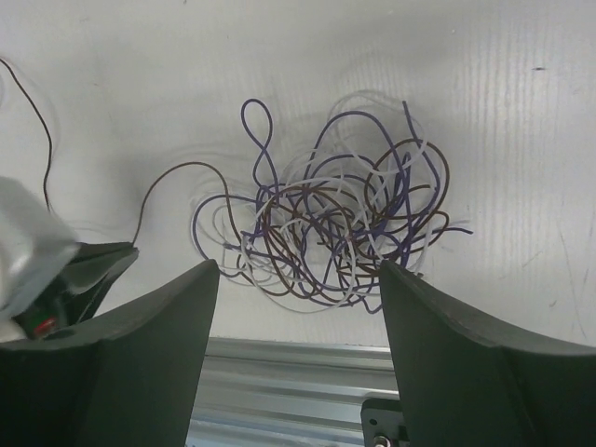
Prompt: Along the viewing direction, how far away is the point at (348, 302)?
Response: ~28.0 cm

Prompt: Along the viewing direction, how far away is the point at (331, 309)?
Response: ~28.7 cm

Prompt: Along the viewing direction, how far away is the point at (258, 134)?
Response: ~25.7 cm

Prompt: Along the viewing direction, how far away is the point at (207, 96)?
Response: ~25.9 cm

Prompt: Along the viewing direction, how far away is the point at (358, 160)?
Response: ~23.5 cm

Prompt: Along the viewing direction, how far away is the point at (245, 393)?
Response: ~34.4 cm

